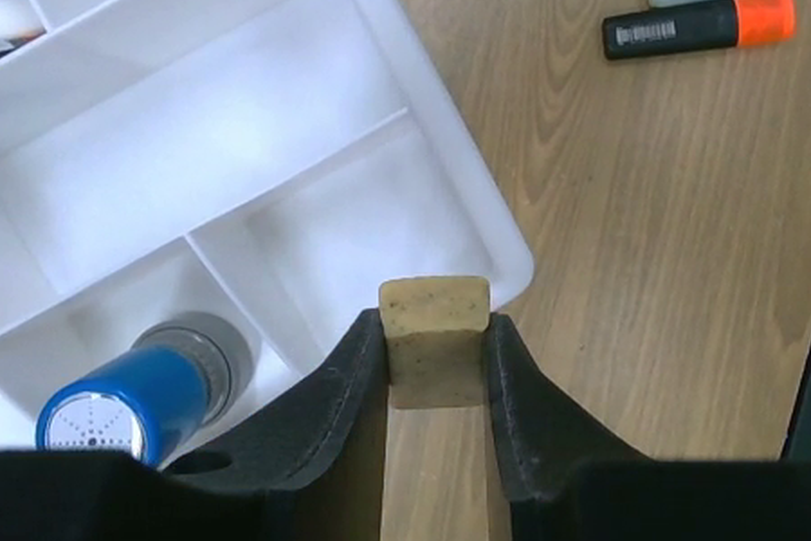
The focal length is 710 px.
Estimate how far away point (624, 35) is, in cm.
39.5
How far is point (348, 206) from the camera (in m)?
0.211
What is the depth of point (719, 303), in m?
0.426
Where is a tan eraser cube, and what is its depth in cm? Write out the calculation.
Pixel: (435, 318)
Endpoints: (388, 343), (482, 343)
Apparent span = 482 − 388 = 94 px
Real span ≈ 1.7 cm
Distance = focal length × real span ÷ apparent span = 710 × 1.7 ÷ 94 = 12.8 cm
